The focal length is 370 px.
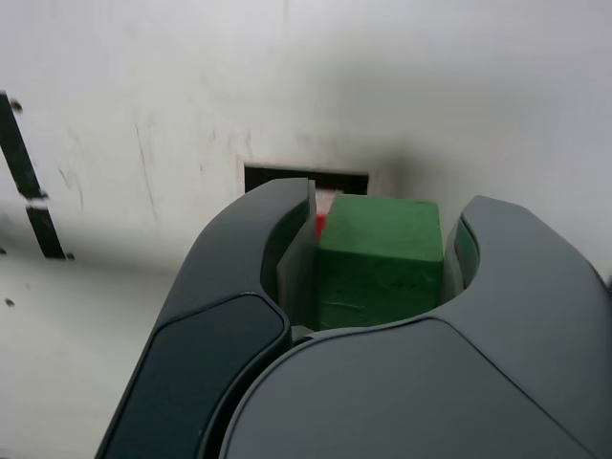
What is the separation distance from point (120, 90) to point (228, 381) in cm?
25.9

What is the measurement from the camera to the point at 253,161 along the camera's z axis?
281 millimetres

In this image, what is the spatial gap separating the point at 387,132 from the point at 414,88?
0.033 m

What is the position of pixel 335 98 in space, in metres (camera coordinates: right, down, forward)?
(0.022, -0.089, 0.254)

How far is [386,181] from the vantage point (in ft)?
0.927

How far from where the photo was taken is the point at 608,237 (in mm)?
292

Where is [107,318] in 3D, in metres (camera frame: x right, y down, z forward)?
(-0.200, 0.091, 0.379)

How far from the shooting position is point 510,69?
9.27 inches

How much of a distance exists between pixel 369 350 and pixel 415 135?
0.751 feet

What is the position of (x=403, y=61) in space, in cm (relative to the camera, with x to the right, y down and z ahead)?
(6.4, -10.8, 23.8)

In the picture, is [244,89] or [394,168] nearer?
[244,89]

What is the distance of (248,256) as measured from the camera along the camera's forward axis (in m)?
0.086

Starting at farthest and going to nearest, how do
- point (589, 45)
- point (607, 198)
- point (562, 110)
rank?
point (607, 198), point (562, 110), point (589, 45)

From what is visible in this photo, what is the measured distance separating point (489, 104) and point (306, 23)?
13.1cm

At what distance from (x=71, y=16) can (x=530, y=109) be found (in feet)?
1.003

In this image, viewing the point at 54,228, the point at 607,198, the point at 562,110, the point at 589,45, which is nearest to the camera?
the point at 589,45

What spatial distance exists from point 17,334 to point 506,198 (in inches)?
19.55

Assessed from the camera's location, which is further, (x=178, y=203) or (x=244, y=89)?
(x=178, y=203)

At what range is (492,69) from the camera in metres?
0.236

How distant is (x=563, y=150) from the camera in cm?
25.9

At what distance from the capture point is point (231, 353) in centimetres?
6.7

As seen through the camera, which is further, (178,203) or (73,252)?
(73,252)

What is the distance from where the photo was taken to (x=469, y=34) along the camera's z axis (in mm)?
227
